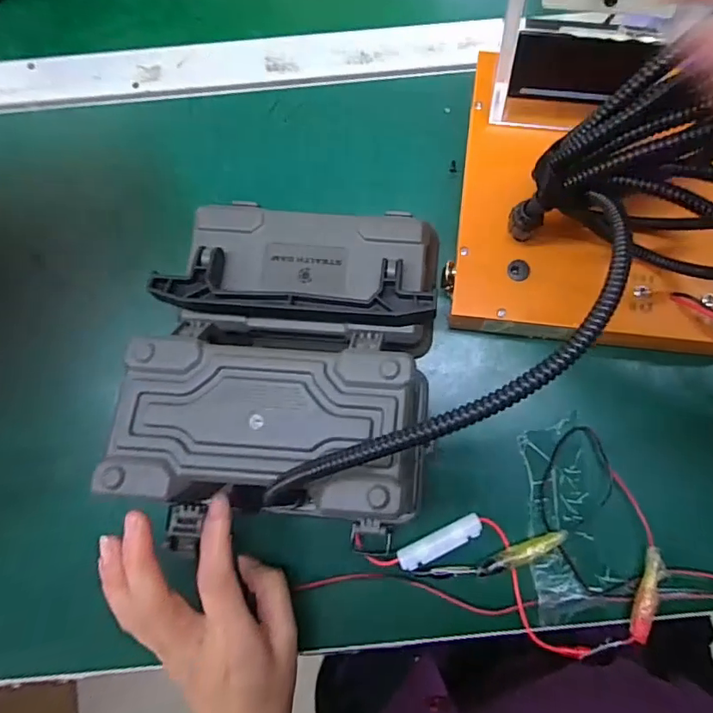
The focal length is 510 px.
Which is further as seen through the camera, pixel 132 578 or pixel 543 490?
pixel 543 490

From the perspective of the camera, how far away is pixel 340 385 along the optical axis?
27.9 centimetres

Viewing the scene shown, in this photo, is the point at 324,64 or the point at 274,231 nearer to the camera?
the point at 274,231

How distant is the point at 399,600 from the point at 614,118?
12.42 inches

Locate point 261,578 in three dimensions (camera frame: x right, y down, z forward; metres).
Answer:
(-0.054, 0.130, 0.333)

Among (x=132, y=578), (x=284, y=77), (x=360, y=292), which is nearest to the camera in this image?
(x=132, y=578)

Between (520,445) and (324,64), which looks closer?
(520,445)

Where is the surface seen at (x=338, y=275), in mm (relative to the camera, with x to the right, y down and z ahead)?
(-10, -56, 338)

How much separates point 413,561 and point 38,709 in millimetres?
978

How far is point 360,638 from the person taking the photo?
0.351m

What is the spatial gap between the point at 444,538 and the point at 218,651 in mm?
138

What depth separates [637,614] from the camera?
12.34 inches

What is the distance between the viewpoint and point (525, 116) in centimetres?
29.5

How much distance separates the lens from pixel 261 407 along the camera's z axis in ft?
0.923

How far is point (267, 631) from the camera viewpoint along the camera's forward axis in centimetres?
32.2

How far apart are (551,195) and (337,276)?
0.154m

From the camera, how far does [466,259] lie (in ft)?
0.987

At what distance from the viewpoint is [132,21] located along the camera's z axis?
500 mm

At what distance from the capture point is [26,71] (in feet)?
1.374

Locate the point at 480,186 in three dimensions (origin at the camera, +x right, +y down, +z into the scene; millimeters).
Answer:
(79, -108, 301)

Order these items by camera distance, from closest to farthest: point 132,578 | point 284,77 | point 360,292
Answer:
point 132,578 < point 360,292 < point 284,77

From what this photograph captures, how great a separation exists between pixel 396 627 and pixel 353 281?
8.92 inches

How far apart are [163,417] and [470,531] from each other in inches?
7.72
